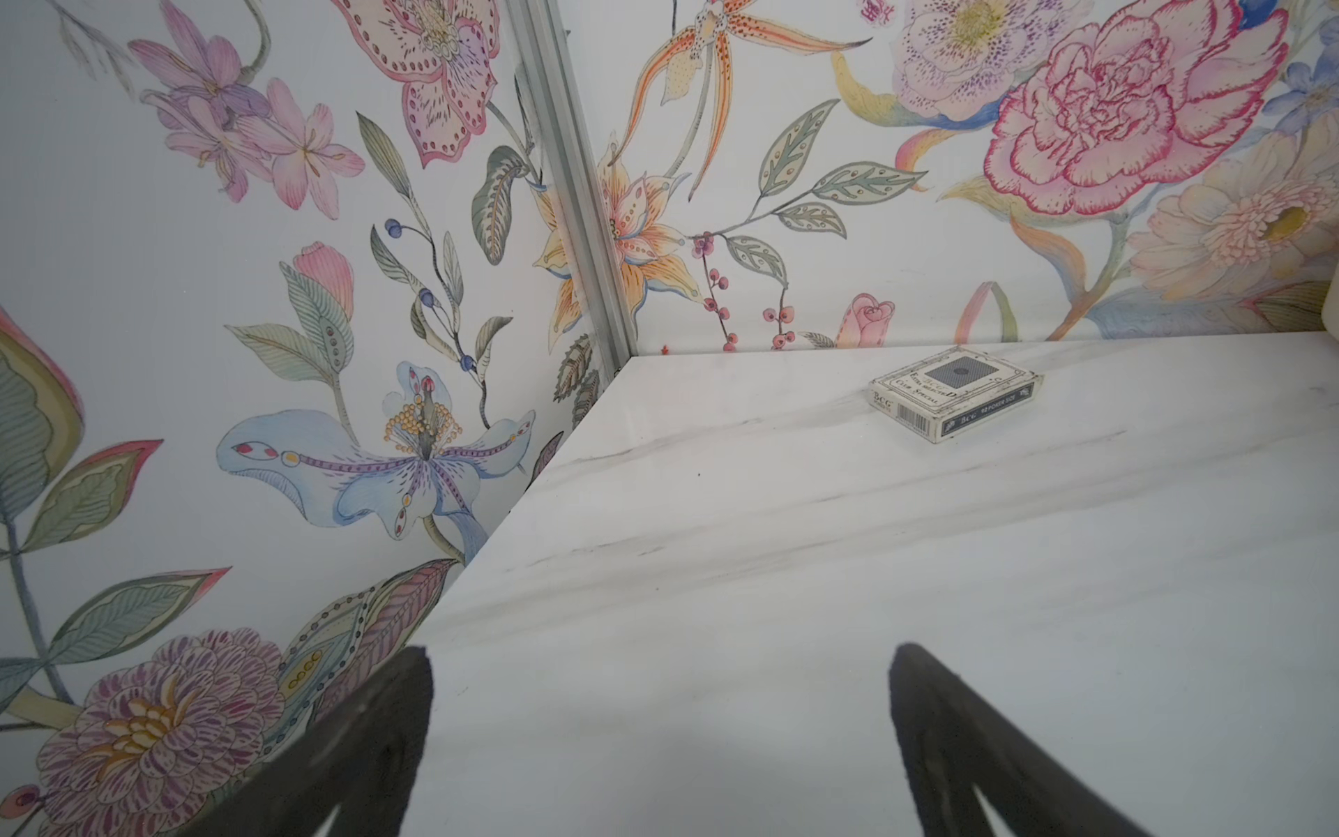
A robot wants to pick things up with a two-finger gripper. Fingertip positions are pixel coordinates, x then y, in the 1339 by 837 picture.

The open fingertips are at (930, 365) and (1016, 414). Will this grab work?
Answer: Yes

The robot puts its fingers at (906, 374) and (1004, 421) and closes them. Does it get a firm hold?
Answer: Yes

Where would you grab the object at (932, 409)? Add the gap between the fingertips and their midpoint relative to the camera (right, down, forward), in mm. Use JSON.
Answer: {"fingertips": [[865, 391], [955, 443]], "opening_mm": 85, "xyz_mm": [177, 4, 342]}

